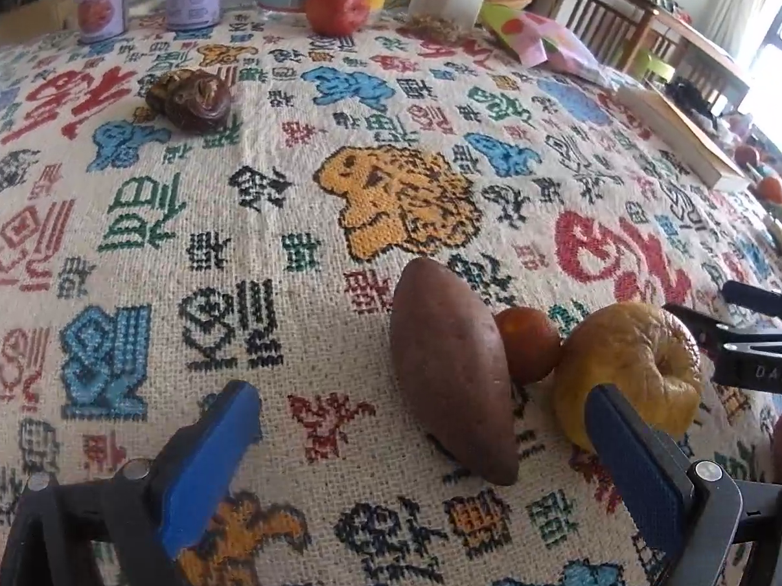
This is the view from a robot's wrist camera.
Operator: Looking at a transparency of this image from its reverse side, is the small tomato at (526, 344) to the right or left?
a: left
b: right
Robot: a
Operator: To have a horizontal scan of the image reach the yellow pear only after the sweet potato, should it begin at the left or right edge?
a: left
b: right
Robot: a
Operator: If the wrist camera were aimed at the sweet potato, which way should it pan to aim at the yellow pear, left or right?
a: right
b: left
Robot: a
